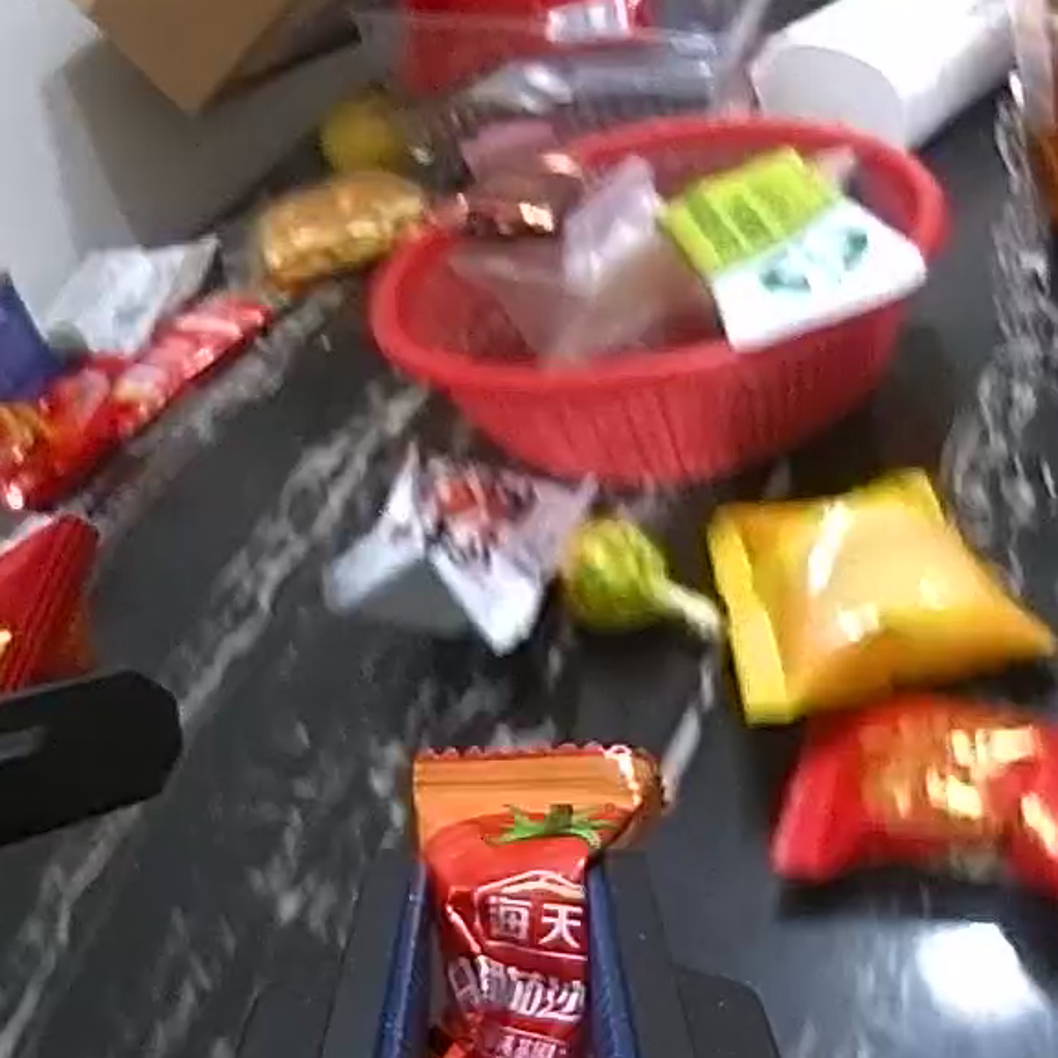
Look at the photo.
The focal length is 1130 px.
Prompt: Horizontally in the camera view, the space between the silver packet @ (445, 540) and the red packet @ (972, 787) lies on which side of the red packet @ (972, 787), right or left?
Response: left

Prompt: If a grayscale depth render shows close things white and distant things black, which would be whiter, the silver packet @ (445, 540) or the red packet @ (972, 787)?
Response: the red packet

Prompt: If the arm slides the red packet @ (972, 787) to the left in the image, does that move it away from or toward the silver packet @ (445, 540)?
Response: toward

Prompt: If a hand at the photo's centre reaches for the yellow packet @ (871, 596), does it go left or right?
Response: right

